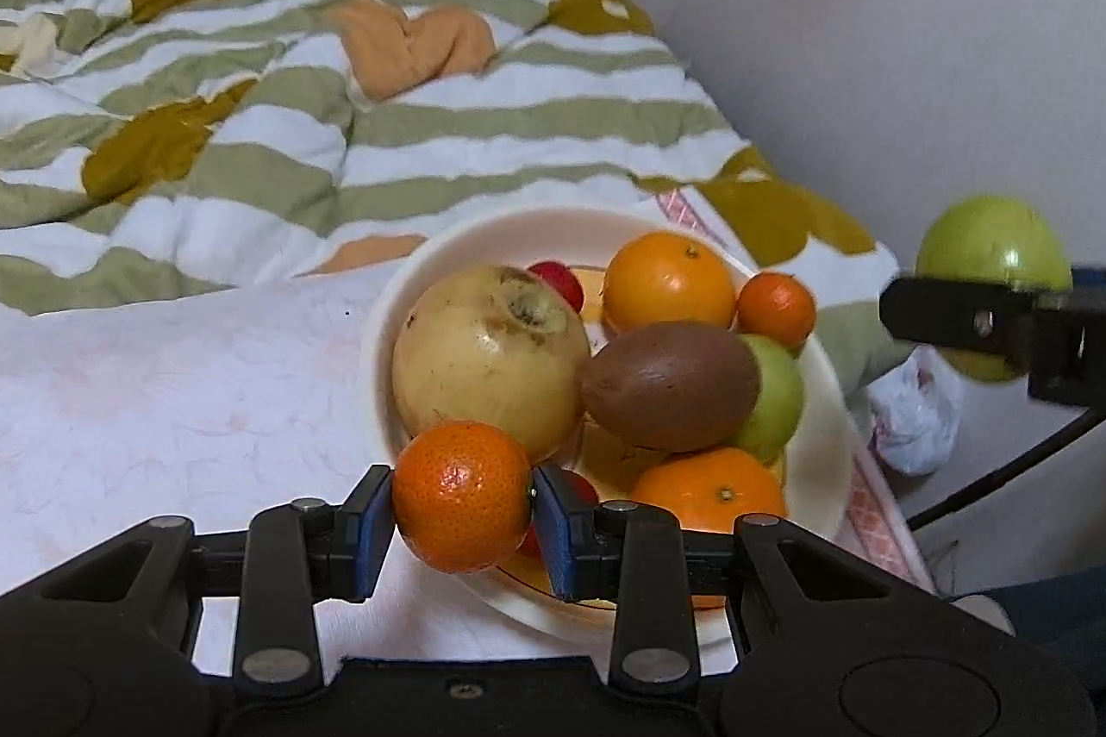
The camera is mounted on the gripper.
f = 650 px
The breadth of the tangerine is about 1 inch.
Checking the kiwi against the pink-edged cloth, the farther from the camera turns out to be the pink-edged cloth.
